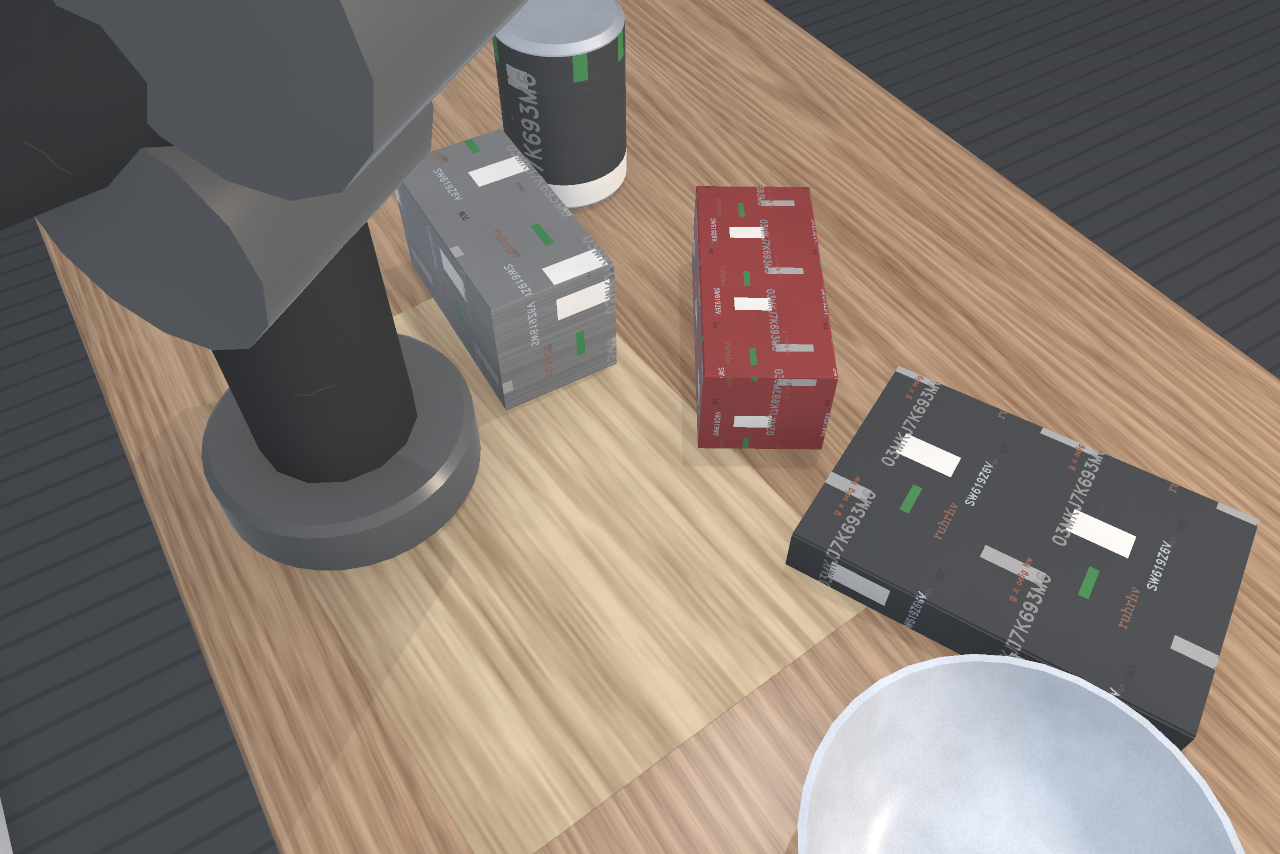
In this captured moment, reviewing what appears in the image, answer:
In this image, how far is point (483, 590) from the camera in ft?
1.484

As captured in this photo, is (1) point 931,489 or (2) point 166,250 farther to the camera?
(1) point 931,489

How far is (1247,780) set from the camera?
40.0 centimetres

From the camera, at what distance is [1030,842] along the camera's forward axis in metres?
0.381

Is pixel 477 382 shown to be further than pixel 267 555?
Yes

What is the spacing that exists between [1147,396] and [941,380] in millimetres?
106

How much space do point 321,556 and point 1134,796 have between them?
1.116 ft

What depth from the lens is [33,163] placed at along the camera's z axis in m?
0.286

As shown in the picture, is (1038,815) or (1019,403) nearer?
(1038,815)

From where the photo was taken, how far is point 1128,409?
20.48 inches

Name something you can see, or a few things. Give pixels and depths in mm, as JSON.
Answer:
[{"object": "can", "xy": [566, 94], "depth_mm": 553}]

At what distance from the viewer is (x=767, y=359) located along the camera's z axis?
0.466m

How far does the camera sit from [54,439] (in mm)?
1493

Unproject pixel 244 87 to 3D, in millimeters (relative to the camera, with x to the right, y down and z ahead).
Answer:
(-98, -84, 249)

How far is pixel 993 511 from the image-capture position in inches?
17.69

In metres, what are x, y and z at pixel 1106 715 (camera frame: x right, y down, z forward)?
(0.173, 0.107, 0.374)

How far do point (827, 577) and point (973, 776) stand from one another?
0.329ft

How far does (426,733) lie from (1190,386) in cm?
42.1
